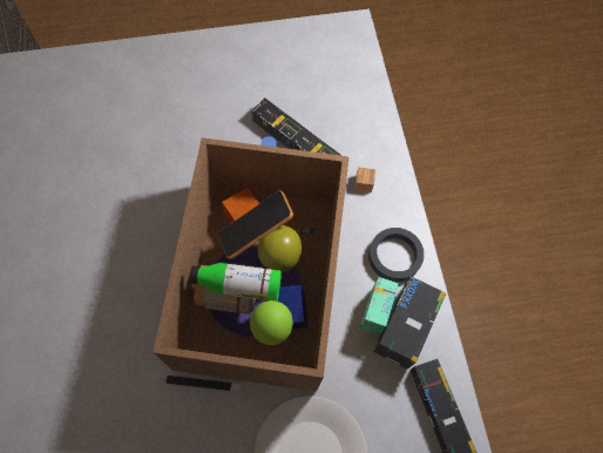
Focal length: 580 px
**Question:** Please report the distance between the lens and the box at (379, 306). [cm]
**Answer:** Around 100.3 centimetres

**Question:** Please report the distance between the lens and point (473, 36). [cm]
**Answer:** Around 235.2 centimetres

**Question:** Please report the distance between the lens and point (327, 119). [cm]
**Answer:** Around 123.6 centimetres

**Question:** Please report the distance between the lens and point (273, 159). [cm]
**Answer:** Around 102.6 centimetres

